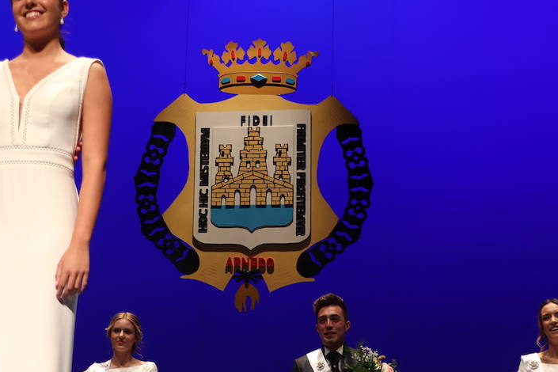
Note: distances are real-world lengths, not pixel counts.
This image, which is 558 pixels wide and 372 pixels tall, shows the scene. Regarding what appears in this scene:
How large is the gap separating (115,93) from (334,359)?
2.24 meters

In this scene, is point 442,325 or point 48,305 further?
point 442,325

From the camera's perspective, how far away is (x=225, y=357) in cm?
620

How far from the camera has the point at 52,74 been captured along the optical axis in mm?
2721

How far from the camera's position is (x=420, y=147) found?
253 inches

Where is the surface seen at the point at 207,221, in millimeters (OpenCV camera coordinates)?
(-421, 208, 6493)

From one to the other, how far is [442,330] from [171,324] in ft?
4.99

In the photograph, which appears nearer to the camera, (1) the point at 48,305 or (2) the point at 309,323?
(1) the point at 48,305

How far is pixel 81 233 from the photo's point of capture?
260cm

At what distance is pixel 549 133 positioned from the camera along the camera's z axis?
20.8 feet

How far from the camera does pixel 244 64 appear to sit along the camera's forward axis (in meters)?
6.57

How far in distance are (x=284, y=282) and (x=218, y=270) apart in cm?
39

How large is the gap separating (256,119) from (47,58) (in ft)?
12.6

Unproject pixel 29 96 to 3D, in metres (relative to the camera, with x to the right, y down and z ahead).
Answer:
(-0.62, -0.22, 2.68)

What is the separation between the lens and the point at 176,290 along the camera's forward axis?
20.8 feet

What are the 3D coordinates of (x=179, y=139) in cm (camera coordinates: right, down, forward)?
(-60, -28, 656)

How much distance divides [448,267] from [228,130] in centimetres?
151

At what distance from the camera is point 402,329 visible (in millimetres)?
6171

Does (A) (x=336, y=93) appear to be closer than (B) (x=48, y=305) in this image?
No

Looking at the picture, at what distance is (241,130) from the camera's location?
21.5 feet

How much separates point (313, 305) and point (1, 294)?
11.1 feet
